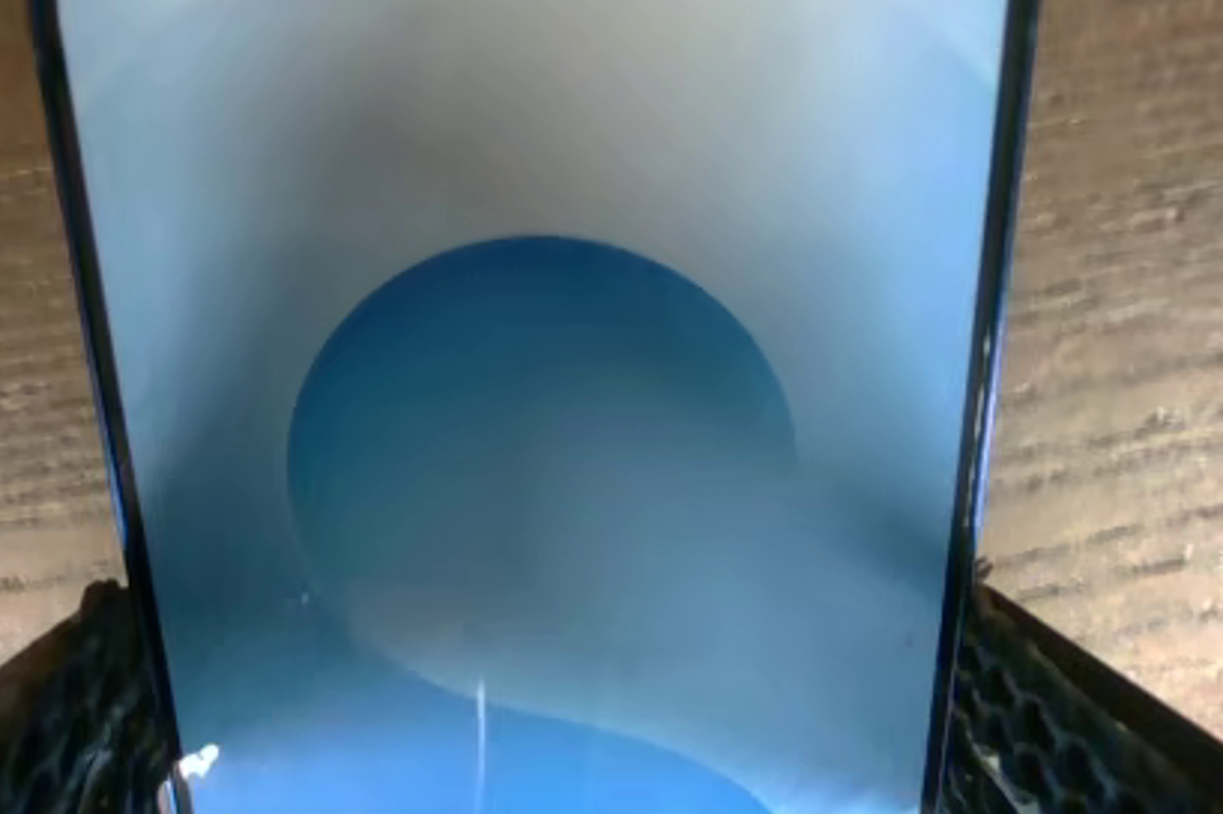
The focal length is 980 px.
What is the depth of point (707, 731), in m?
0.087
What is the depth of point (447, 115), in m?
0.069
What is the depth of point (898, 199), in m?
0.071
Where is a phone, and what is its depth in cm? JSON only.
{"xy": [536, 133], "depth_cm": 6.9}
